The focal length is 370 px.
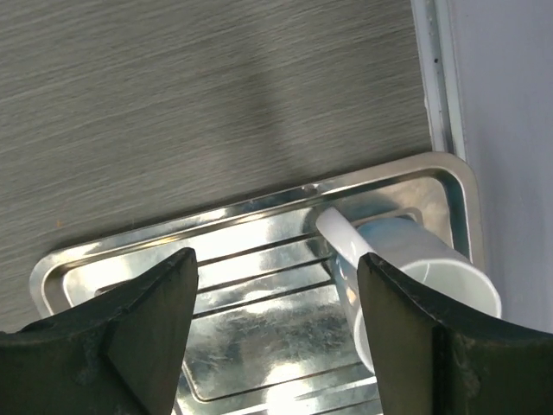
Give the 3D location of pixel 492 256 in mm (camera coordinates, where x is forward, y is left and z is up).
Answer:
(302, -178, -40)

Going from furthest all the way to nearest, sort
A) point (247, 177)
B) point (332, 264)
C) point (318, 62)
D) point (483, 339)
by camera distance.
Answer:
point (332, 264), point (247, 177), point (318, 62), point (483, 339)

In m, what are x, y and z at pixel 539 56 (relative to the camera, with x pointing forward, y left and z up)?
(0.258, -0.185, 0.106)

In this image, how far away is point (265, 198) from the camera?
0.270 m

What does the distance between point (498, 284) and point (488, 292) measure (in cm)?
11.7

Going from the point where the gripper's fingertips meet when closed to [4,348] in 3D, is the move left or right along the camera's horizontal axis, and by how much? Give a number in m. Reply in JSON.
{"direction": "left", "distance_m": 0.034}

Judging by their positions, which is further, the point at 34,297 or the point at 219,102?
the point at 34,297

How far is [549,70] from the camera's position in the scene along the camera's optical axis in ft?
0.854

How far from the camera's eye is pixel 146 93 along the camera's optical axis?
0.843 ft

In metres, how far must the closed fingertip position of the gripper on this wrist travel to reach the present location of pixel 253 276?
0.154

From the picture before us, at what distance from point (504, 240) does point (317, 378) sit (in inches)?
7.74

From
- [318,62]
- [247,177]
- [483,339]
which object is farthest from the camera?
[247,177]

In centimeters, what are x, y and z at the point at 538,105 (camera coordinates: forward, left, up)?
(26.7, -19.2, 7.5)

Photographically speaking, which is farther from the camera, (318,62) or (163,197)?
(163,197)

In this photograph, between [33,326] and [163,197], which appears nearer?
[33,326]

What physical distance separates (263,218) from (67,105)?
156 millimetres

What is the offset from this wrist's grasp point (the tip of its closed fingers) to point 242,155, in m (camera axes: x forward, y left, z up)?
(0.122, 0.025, 0.058)

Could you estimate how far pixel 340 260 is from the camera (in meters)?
0.289

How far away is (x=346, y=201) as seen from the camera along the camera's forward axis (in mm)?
282

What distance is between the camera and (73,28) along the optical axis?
24.4 centimetres

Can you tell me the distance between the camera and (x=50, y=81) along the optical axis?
253mm

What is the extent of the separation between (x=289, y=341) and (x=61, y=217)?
0.206 m

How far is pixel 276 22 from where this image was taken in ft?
0.808

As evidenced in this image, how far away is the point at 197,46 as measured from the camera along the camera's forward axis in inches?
9.81

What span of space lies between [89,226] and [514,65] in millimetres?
330

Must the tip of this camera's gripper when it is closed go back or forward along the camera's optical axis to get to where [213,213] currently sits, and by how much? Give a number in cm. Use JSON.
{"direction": "forward", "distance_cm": 12.3}

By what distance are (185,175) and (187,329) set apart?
158 millimetres
